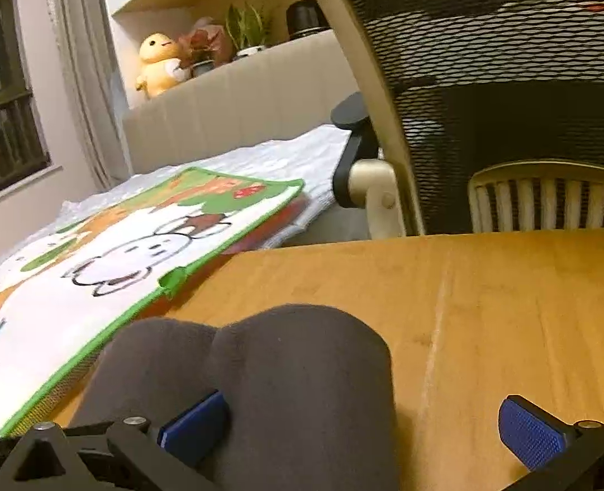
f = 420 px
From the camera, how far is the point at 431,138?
Measured from the camera, the point at 431,138 is 42.7 cm away.
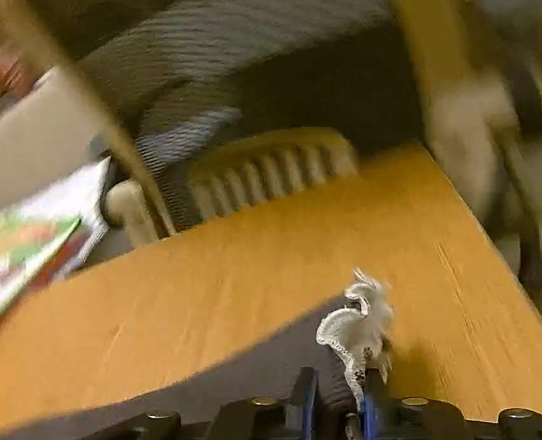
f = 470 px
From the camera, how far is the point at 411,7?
Measured from the camera, the point at 411,7 is 36.4 cm away.
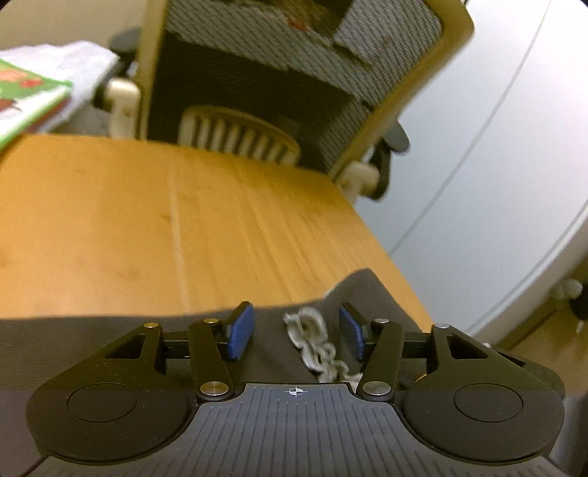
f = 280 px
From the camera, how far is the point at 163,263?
Measured from the camera, the point at 163,263 is 19.7 cm away.
